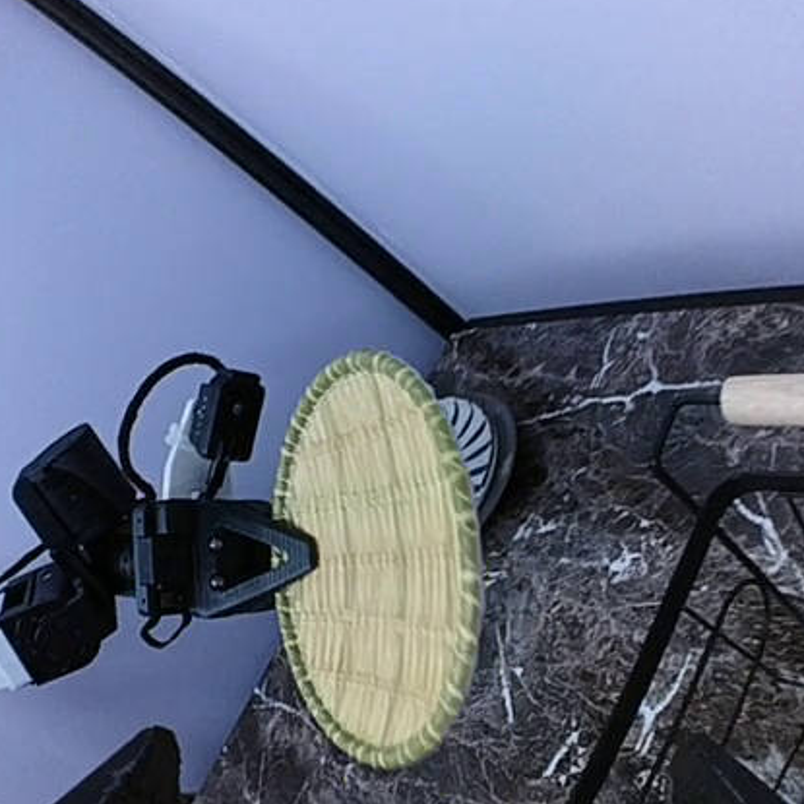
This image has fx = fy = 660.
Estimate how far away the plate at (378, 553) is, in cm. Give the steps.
Physical span ~ 17.0 cm
Opposite edges: (374, 353), (383, 767)
Apparent span = sqrt((383 - 374)**2 + (767 - 353)**2) = 414 px
Depth = focal length * physical span / apparent span = 660 * 17.0 / 414 = 27.1 cm
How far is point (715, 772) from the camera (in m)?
0.078
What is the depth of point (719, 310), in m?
0.525
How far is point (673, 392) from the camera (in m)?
0.517
